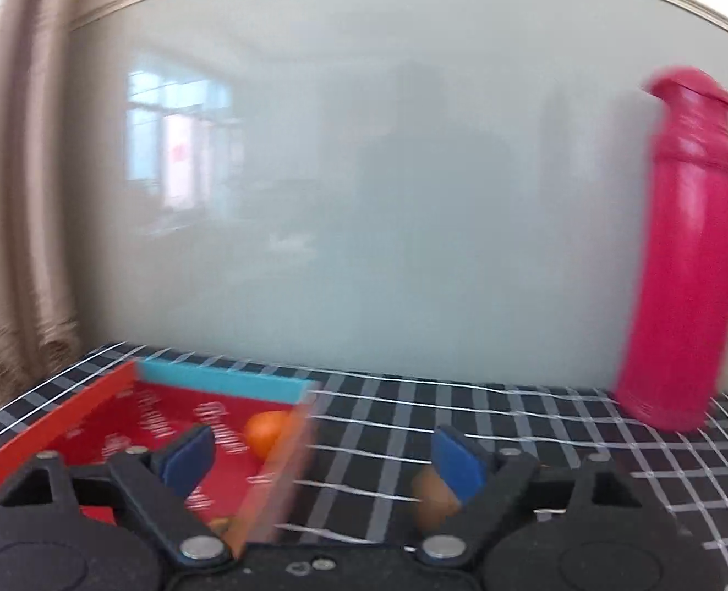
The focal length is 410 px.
What is the distance between the camera and the red box at (219, 383)? Give it in mm.

I'd say 327 millimetres.

camera to point (74, 33) distance pls
Give it in mm.

475 millimetres, roughly.

If you measured straight from point (649, 483) to the red box at (219, 383) with a ruler, what would you get? Give it in mm.

I get 392 millimetres.

Point (406, 576): more than 70 millimetres from the lens or not?

no

Say the depth of point (368, 278). Give it in mm.

Somewhere near 498 millimetres.

How far into the scene is point (239, 174), counting from the camera? Give it in mm.

Depth: 495 millimetres.

Could you estimate how far point (649, 483) is from the camera? Give it in mm.

267 millimetres.

